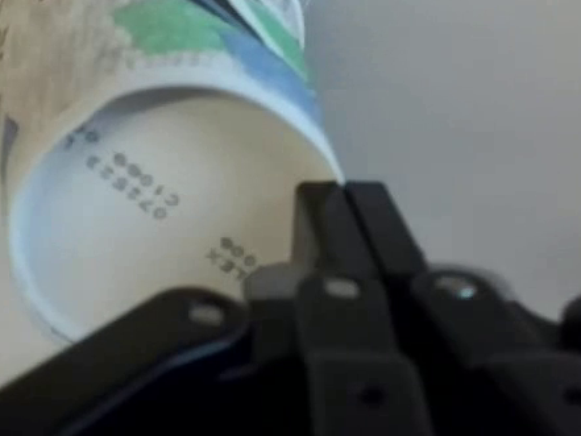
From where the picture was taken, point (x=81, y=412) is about 0.100 meters away.
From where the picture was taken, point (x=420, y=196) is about 0.391 meters away.
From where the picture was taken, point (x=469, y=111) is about 0.373 meters away.
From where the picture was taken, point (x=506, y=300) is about 0.131 meters away.
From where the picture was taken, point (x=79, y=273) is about 0.180 meters away.
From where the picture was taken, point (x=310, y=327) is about 0.120 meters away.
